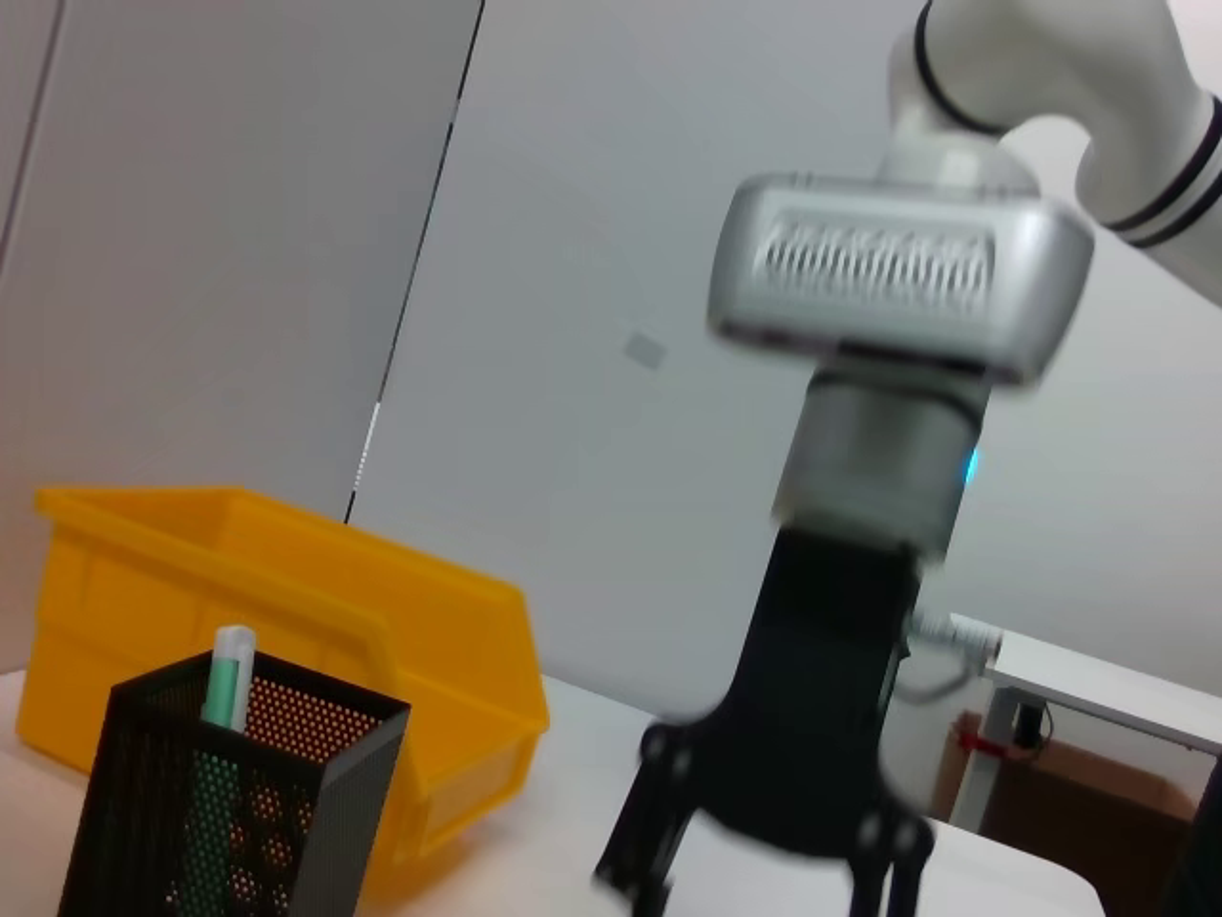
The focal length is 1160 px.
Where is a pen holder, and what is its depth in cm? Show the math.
Position in the image: (210, 820)
Edge pixels: (94, 769), (373, 835)
Apparent size = √((373 − 94)² + (835 − 769)²) = 287 px
Actual size ≈ 9.3 cm
Depth = focal length × actual size ÷ apparent size = 1160 × 9.3 ÷ 287 = 37.6 cm
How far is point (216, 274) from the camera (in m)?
0.69
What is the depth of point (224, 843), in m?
0.34
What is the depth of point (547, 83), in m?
0.91
